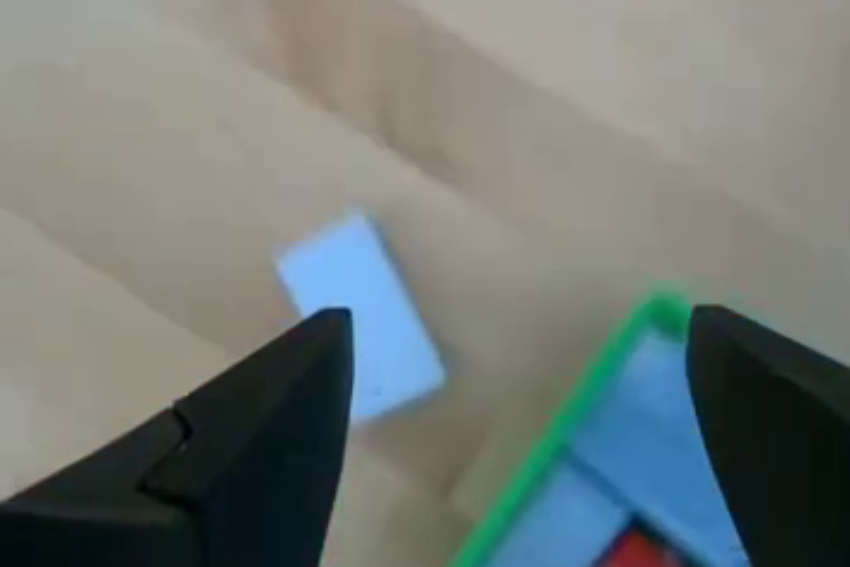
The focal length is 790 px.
lateral gap from the jaws to the green tray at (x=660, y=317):
4.6 centimeters right.
fingertips → the light blue block at (x=332, y=269):
16.1 centimeters.
the green tray distance to camera:
21.6 centimeters.
